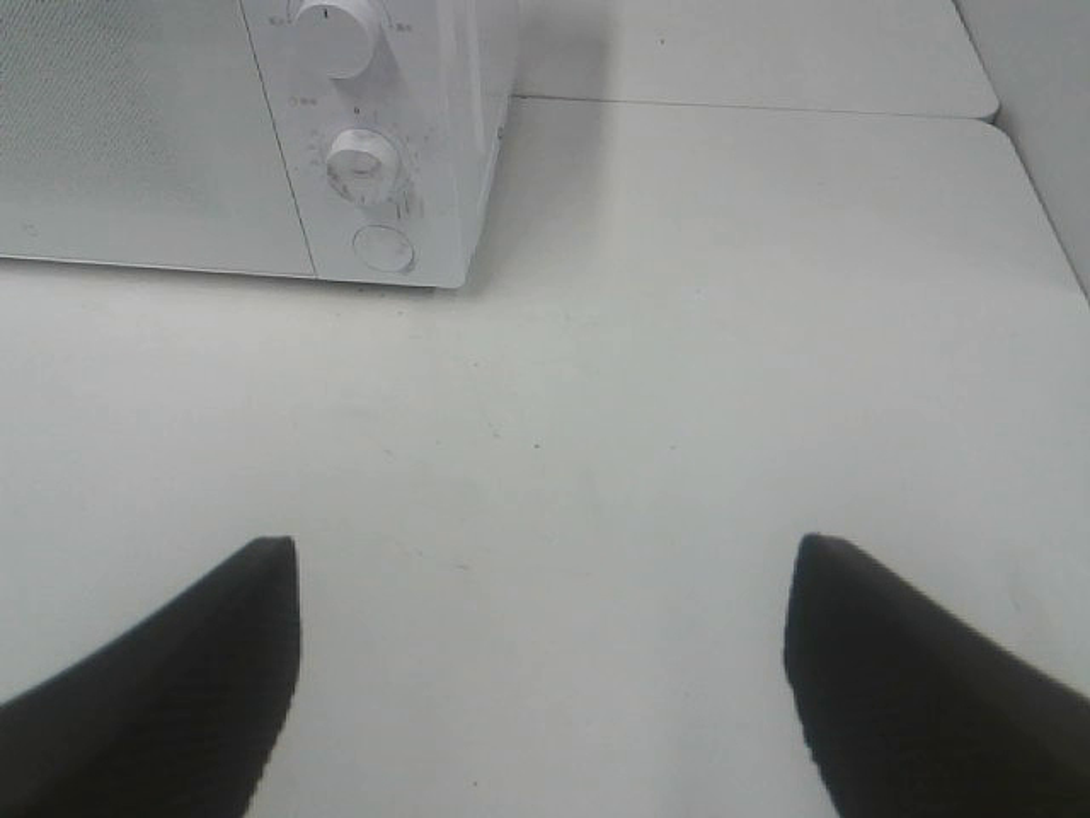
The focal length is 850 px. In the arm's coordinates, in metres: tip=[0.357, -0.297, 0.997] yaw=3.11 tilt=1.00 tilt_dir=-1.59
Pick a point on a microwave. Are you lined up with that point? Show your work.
Microwave: pixel (259, 137)
Going straight down, the gripper lands: below the picture
Offset right in the picture ≈ -0.146 m
Offset up in the picture ≈ 0.326 m
Picture right, in the arm's axes = (cos(yaw), sin(yaw)) = (cos(3.11), sin(3.11)) = (-1.000, 0.032)
Picture up, in the arm's axes = (-sin(yaw), cos(yaw)) = (-0.032, -1.000)
Move = offset right * picture right + offset up * picture up = -0.146 * (-1.000, 0.032) + 0.326 * (-0.032, -1.000) = (0.136, -0.331) m
Target = tip + move = (0.357, -0.297) + (0.136, -0.331) = (0.493, -0.628) m
Distance to move = sqrt(0.136^2 + (-0.331)^2) = 0.358 m
Lined up (within 0.02 m)? 0.358 >= 0.02, so no
